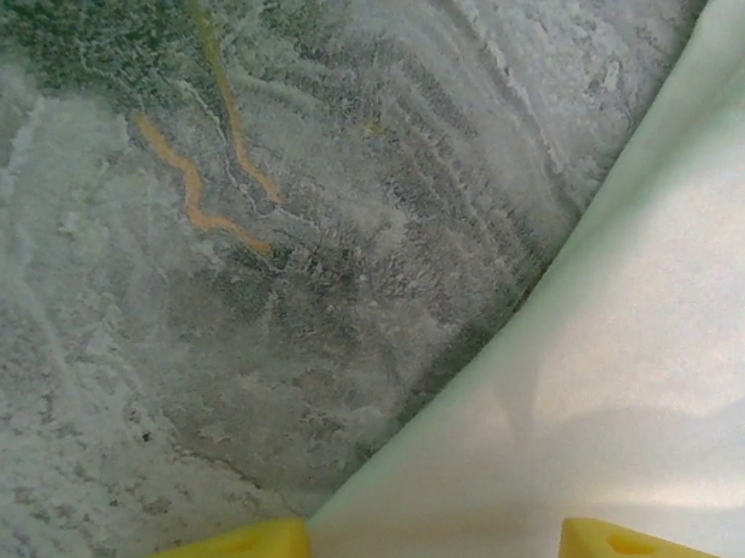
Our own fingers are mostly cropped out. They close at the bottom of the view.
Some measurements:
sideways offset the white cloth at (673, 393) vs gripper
right: 0.048 meters
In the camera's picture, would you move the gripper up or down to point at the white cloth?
up
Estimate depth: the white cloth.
0.111 meters
